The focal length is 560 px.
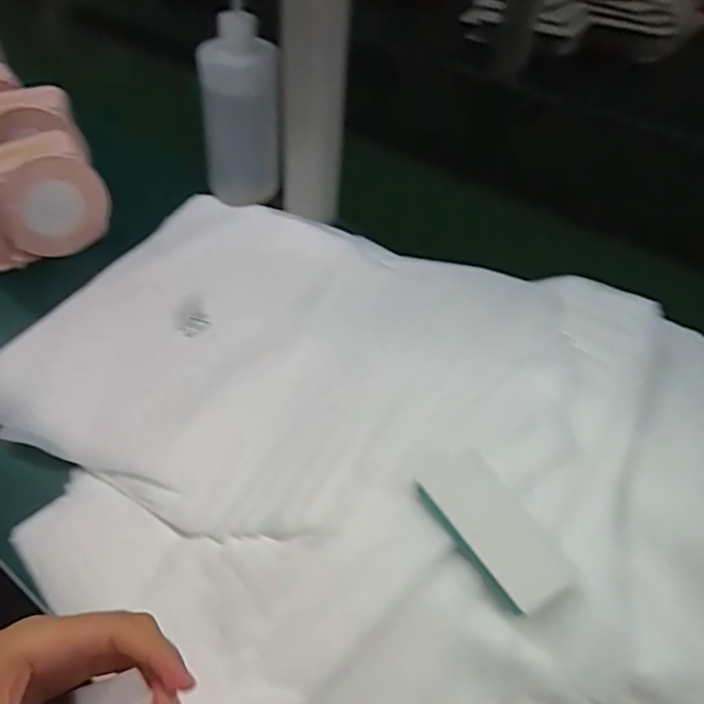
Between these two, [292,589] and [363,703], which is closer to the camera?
[363,703]

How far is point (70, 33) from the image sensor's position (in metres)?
0.993

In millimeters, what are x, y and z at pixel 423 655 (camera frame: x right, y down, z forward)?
(40, 168, 301)

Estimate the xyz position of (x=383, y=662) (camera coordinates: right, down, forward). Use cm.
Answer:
(1.8, 17.4, 30.1)

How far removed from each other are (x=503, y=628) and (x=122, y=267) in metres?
0.462

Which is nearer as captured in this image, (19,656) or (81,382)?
(19,656)

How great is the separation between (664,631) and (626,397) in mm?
151

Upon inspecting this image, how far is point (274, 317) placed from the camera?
1.680 feet

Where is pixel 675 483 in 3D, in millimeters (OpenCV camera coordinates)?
(201, 85, 371)

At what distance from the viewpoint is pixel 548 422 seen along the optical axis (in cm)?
37.3

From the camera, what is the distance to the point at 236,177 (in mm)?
612

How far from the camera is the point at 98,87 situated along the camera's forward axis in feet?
3.431

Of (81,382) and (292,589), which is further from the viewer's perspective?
(81,382)

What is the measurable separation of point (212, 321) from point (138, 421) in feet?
0.424

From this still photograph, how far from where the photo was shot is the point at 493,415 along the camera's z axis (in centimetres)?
37.1

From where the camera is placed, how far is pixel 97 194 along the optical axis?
53.5 centimetres

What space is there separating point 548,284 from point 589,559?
0.791 feet

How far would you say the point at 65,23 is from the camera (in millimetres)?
985

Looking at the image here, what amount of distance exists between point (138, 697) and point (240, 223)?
1.545 ft

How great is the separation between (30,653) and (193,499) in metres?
0.157

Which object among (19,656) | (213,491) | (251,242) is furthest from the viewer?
(251,242)

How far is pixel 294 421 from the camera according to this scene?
40.3cm

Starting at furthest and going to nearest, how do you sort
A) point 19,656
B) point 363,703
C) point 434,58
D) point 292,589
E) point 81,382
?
point 434,58, point 81,382, point 292,589, point 363,703, point 19,656
